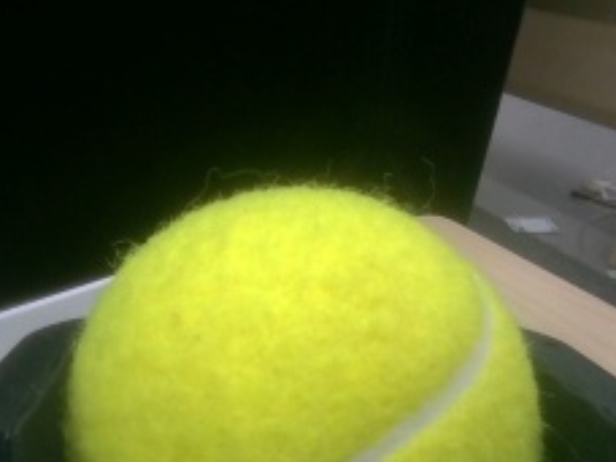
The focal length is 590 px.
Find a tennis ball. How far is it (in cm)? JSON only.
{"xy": [303, 409], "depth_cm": 6.3}
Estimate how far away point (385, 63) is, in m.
1.328
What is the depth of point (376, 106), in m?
1.395
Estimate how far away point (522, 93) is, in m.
1.705
